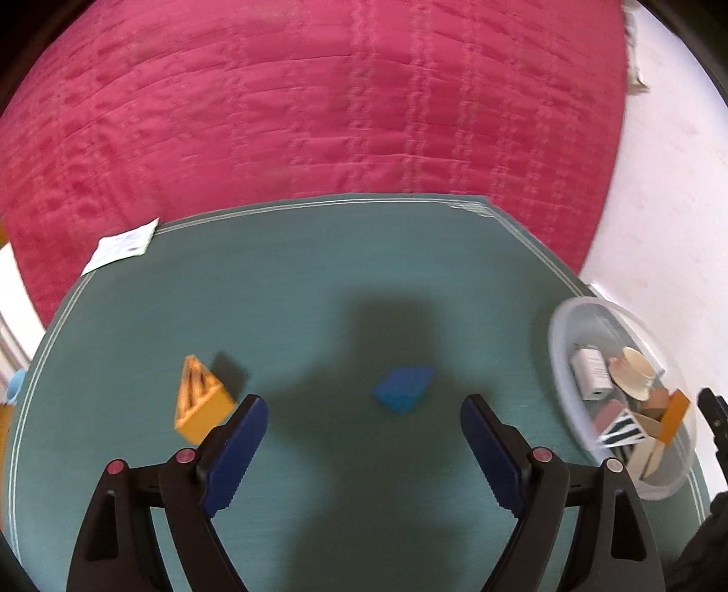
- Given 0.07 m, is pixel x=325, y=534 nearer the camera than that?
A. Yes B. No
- B
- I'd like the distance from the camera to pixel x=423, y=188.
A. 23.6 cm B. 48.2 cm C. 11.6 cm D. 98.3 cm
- B
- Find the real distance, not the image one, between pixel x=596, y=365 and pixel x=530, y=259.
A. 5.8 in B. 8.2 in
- B
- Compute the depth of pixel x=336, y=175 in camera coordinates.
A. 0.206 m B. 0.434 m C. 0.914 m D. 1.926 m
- B
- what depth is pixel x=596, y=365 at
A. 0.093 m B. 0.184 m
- B
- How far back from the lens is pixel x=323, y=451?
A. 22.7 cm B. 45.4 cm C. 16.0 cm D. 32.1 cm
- C
